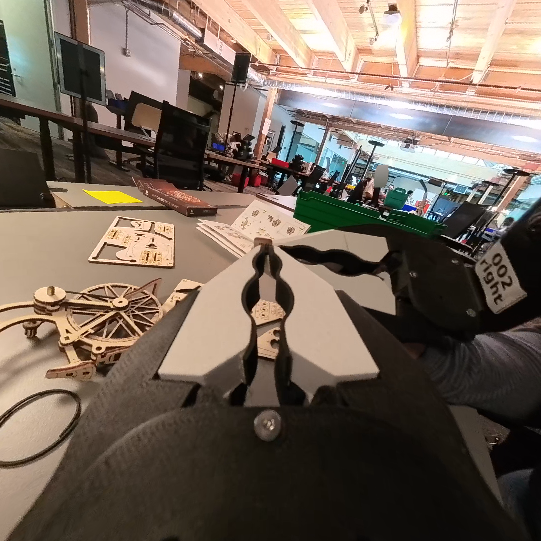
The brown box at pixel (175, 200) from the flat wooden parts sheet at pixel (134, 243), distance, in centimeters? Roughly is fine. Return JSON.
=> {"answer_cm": 22}
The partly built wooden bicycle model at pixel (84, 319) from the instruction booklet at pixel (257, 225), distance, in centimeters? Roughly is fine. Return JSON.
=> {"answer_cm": 36}
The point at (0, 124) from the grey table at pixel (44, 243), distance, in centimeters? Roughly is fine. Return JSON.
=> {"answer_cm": 685}
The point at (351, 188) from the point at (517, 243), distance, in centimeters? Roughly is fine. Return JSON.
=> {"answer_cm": 496}
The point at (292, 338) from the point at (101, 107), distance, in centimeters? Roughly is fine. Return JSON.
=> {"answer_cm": 652}
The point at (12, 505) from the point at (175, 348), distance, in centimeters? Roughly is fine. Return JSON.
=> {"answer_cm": 11}
